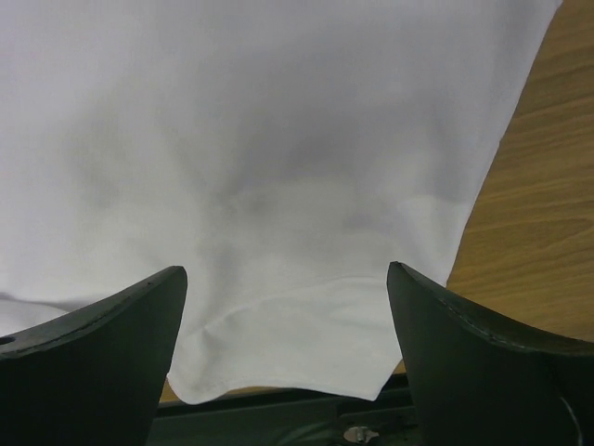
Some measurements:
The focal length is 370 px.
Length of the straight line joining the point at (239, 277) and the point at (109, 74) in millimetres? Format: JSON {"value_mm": 118}
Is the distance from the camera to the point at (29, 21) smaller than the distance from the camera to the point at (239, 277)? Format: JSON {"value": true}
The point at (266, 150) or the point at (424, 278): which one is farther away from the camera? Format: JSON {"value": "point at (266, 150)"}
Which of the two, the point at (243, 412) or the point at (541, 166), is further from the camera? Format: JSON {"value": "point at (243, 412)"}
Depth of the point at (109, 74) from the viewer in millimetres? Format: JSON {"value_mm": 142}
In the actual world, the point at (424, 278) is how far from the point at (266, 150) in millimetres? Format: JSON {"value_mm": 85}
